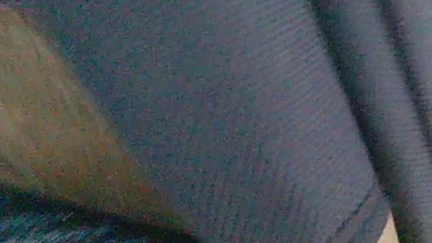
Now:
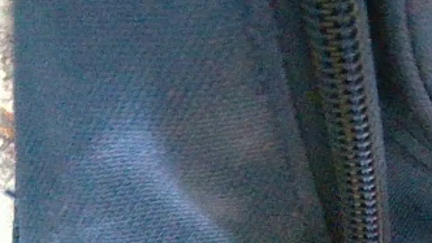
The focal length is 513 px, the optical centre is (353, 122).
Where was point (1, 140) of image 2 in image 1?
out of view
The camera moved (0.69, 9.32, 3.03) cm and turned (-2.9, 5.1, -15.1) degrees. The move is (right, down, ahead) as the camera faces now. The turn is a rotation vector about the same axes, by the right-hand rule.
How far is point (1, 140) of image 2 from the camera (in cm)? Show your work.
In image 1: out of view, so can't triangulate
Depth by eye ≈ 11.8 cm
